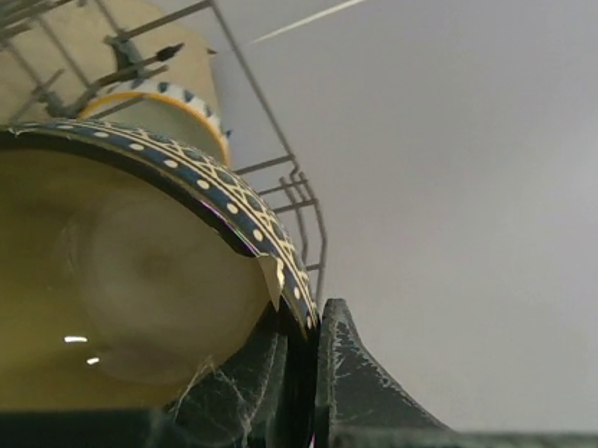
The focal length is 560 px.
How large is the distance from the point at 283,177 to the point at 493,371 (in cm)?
35.8

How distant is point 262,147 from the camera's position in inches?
30.48

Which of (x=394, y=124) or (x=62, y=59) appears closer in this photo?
(x=62, y=59)

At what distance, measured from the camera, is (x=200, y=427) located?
0.072 meters

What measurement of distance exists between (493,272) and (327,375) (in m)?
0.597

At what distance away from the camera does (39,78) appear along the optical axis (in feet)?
1.516

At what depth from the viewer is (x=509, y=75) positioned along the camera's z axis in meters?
0.655

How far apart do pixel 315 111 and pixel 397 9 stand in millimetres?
170

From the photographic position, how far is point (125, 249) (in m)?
0.156

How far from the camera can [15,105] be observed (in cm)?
41.6

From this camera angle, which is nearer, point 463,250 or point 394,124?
point 463,250

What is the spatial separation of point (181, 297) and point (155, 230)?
0.021 metres

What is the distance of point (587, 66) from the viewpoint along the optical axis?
62.1 cm

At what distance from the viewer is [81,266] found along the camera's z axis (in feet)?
0.521

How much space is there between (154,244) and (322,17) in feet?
2.199

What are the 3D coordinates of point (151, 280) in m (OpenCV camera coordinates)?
(-0.041, 0.016, 0.160)

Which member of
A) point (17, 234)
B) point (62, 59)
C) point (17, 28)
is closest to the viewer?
point (17, 234)

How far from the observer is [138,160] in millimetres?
107

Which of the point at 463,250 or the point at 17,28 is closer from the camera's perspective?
the point at 17,28

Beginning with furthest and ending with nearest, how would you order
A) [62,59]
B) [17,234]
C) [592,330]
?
[592,330] → [62,59] → [17,234]

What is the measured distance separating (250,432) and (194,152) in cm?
7.3

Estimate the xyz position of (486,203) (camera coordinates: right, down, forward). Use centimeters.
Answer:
(22.5, -2.5, 65.4)

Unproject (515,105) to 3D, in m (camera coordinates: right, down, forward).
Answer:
(0.260, -0.142, 0.650)
